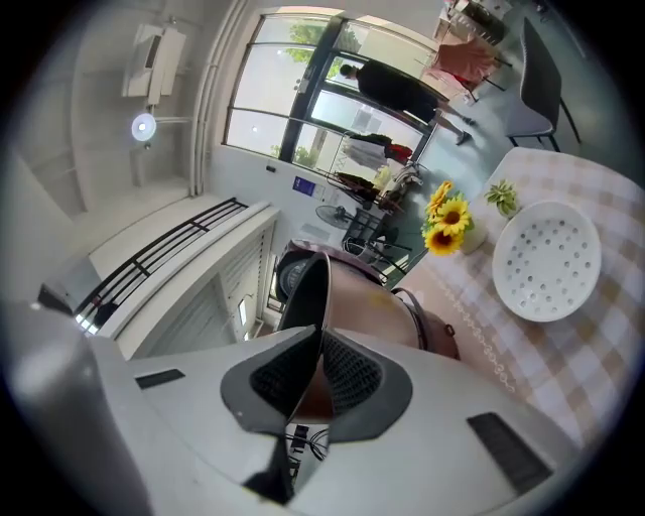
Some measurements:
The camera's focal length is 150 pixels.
Question: Along the viewing direction, how far away is the spot at pixel [282, 270]?
Answer: 0.3 metres

Question: The spot at pixel [406, 126] is how far from the camera?
Answer: 2.1 metres

Question: From where this photo was taken, how far away is the spot at pixel [350, 139]?
Answer: 2.2 metres

Question: Guess how far the spot at pixel [253, 292] is from the lens.
Answer: 4.8 metres

